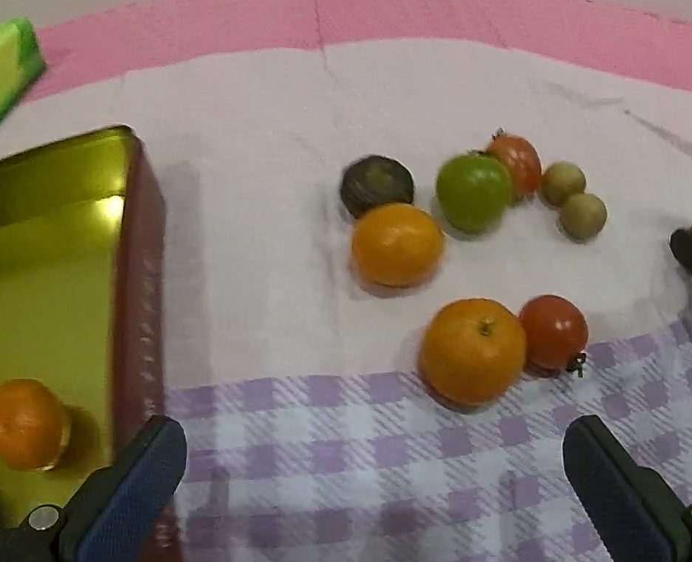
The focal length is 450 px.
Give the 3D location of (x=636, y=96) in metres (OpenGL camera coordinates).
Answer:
(0.231, 0.151, -0.289)

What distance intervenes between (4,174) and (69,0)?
0.302 m

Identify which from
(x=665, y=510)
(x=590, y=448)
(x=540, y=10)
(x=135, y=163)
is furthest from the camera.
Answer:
(x=540, y=10)

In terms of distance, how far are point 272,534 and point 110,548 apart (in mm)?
88

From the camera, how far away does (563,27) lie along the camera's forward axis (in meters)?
0.340

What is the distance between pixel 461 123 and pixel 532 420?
176mm

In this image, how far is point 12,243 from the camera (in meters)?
0.209

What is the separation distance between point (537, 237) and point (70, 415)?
23.7 centimetres

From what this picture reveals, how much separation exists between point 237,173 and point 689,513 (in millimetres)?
236

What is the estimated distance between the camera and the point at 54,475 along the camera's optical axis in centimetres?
15.0

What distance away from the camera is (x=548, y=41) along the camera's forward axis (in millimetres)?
323

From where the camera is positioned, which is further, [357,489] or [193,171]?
[193,171]

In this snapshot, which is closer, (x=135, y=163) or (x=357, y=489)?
(x=357, y=489)

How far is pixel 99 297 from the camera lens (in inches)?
7.62

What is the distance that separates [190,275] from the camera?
201mm

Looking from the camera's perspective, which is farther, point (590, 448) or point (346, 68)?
point (346, 68)

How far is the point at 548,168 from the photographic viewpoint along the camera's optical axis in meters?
0.220

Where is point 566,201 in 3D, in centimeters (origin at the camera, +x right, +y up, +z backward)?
(11.5, 4.2, -21.5)

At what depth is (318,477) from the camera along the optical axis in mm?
154

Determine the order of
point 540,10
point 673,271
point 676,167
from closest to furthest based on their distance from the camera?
point 673,271 → point 676,167 → point 540,10

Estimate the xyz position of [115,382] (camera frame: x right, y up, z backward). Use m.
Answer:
(-0.073, -0.031, -0.126)

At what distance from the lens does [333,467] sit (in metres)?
0.157

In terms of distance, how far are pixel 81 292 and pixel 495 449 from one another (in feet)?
0.655
